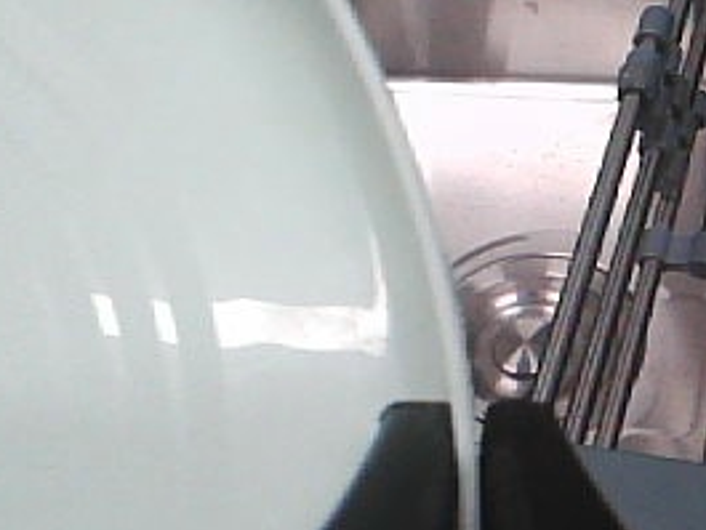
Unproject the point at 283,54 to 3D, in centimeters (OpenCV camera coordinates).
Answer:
(-0.8, -2.3, 14.4)

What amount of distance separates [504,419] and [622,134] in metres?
0.329

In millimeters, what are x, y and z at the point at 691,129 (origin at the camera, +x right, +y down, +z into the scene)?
(119, -48, 452)

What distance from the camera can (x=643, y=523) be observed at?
11.76 inches

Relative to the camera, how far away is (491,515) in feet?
0.319

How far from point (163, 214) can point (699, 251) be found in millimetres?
337

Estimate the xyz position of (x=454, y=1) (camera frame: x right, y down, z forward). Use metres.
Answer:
(0.049, -0.127, 0.623)

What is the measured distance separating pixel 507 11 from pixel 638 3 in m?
0.062

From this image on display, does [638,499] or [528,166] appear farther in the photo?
[528,166]

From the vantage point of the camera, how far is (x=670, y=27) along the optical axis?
17.68 inches

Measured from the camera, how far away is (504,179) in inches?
23.38

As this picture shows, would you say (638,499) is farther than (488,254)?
No

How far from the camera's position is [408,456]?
0.103 m

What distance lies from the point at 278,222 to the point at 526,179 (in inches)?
17.69

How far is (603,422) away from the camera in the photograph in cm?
39.7

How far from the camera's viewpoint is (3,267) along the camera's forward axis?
156 millimetres

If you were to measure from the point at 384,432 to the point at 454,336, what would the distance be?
1.8 centimetres

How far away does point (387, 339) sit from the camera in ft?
0.459

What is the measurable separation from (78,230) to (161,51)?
23mm

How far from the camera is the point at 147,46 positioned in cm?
15.2
